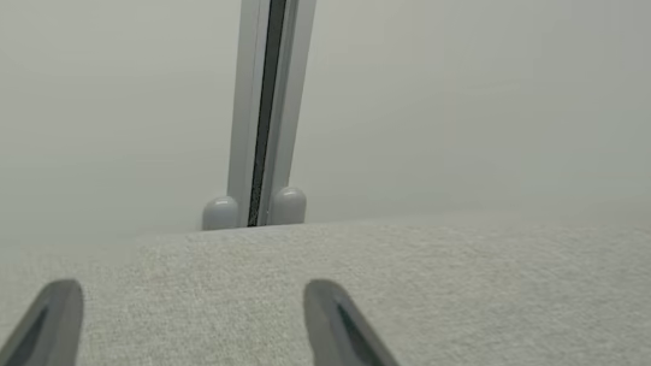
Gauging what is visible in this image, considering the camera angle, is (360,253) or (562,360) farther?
(360,253)

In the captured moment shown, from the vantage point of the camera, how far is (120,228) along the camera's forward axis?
61.1cm

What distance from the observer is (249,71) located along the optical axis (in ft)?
2.04

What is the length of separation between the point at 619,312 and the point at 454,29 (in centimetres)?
51.0

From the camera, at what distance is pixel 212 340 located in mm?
198

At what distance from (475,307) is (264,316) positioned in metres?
0.09

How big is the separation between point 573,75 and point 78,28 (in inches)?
23.08

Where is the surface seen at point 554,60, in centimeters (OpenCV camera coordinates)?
(26.4, -13.9, 78.6)

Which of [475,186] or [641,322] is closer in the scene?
[641,322]

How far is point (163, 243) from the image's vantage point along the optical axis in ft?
0.90

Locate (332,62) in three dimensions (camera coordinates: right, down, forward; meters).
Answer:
(0.004, -0.126, 0.666)

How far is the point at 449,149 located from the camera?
0.78 m

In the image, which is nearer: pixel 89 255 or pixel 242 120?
pixel 89 255

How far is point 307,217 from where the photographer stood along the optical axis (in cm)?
72.9

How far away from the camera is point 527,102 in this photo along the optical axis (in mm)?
795

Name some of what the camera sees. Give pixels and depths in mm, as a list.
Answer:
- grey frame post [268,33]: 640 mm

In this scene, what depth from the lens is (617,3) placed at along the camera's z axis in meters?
0.79

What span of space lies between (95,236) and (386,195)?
361 millimetres
